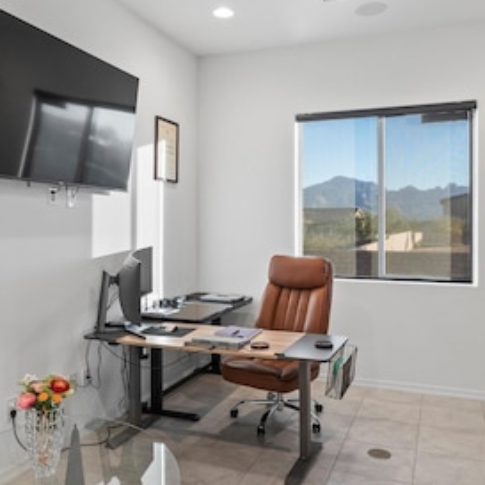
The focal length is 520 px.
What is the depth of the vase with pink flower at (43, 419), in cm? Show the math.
Endpoints: (61, 374), (39, 475)
Physical size: about 37.0 cm
Size in the image = sqrt((61 - 39)^2 + (475 - 374)^2) = 103 px
Distance = focal length * physical size / size in the image = 520 * 37.0 / 103 = 186.8 cm
